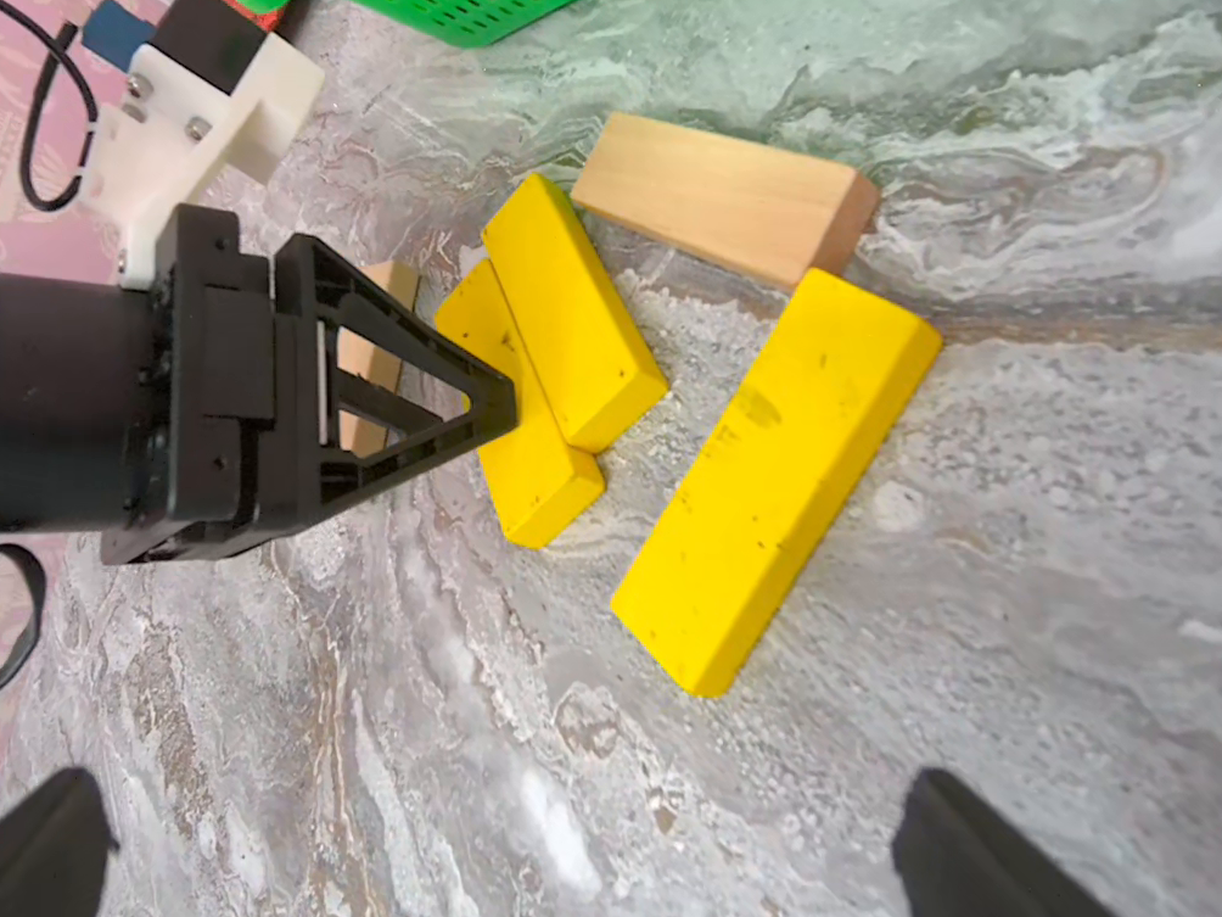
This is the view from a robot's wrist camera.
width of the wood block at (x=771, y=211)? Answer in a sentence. The span of the wood block at (x=771, y=211) from edge to edge is 3.1 centimeters.
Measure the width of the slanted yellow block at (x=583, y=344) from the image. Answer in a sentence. The physical width of the slanted yellow block at (x=583, y=344) comes out to 3.3 centimeters.
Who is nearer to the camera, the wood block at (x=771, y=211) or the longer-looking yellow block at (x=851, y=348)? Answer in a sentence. Looking at the wood block at (x=771, y=211) and the longer-looking yellow block at (x=851, y=348), the camera sits closer to the longer-looking yellow block.
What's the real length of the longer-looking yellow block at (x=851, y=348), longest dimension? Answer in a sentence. The length of the longer-looking yellow block at (x=851, y=348) is about 8.9 centimeters.
